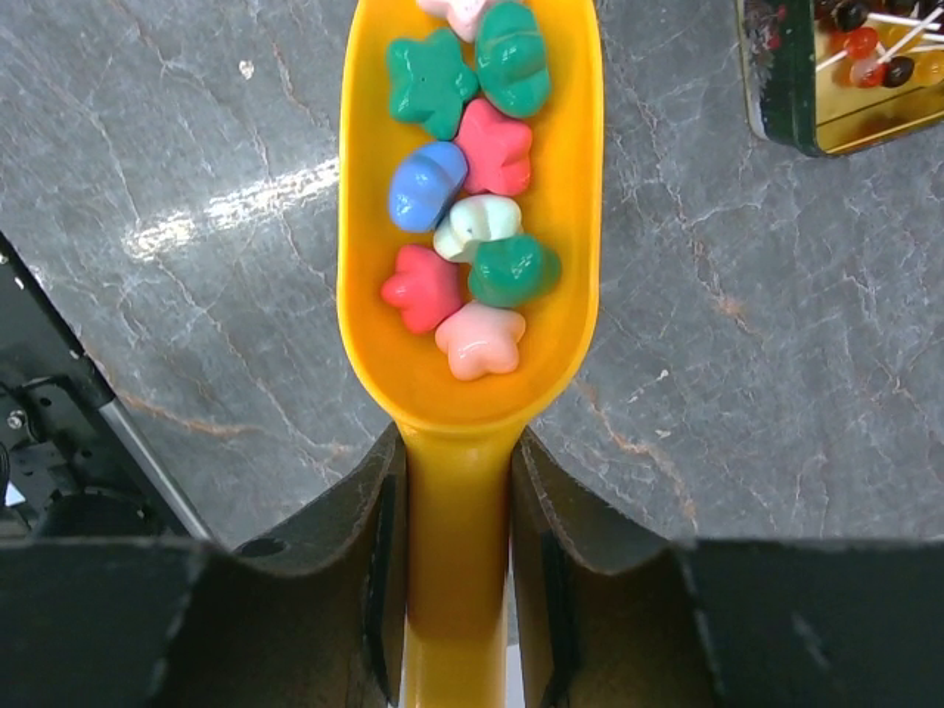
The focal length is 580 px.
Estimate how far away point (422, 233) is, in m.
0.15
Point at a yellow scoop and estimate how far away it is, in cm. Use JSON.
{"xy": [460, 428], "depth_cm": 12.1}
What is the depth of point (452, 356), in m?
0.14
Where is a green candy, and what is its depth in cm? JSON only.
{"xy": [431, 77], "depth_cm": 13.3}
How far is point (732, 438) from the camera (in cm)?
39.8
